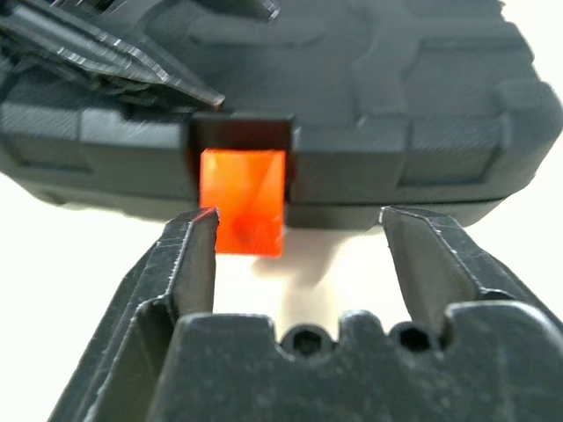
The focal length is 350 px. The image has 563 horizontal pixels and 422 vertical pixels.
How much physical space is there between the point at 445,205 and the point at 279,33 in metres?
0.097

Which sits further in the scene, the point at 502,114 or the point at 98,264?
the point at 98,264

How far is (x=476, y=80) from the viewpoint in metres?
0.128

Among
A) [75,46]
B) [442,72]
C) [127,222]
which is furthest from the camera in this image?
[127,222]

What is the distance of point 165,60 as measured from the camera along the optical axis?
113 mm

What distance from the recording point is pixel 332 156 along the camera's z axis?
0.115m

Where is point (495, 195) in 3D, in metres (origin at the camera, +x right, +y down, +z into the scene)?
(0.086, -0.005, 0.137)

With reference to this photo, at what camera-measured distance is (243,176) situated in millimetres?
119

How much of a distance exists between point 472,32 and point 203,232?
0.136 meters

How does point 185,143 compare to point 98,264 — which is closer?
point 185,143

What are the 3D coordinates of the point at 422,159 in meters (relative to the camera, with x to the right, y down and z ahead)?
(0.049, -0.016, 0.119)

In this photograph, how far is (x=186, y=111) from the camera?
120 mm

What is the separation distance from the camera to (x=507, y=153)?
121 millimetres

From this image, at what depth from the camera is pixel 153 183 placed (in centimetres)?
13.2

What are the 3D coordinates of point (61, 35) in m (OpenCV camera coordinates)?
(-0.069, -0.054, 0.108)

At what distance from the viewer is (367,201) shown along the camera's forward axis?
13.2 cm

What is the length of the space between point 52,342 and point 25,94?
0.093 meters

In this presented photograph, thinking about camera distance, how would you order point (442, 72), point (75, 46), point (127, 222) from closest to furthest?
point (75, 46), point (442, 72), point (127, 222)

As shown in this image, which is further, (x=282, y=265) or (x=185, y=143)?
(x=282, y=265)

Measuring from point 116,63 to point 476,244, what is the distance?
11.2 centimetres

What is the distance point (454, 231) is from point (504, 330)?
25 mm

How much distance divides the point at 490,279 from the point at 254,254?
0.077 meters

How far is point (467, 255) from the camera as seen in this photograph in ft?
0.222
